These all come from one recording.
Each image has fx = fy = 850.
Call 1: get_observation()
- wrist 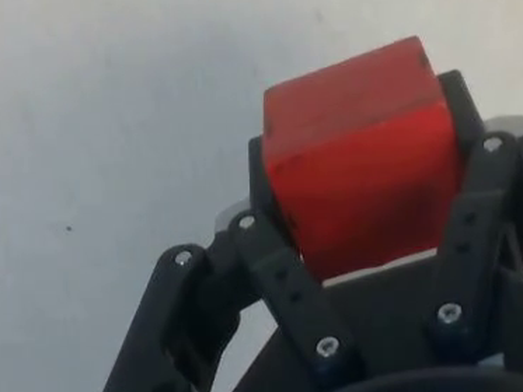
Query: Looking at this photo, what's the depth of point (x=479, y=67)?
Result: Roughly 398 millimetres.
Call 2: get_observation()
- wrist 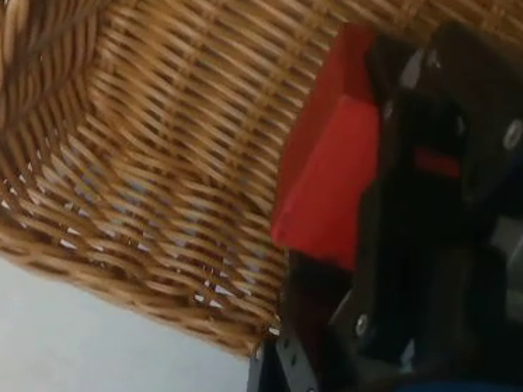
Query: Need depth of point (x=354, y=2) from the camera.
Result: Roughly 283 millimetres.
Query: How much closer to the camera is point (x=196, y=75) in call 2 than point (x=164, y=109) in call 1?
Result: 110 millimetres.
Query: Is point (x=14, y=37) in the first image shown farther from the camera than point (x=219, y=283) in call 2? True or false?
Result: True.
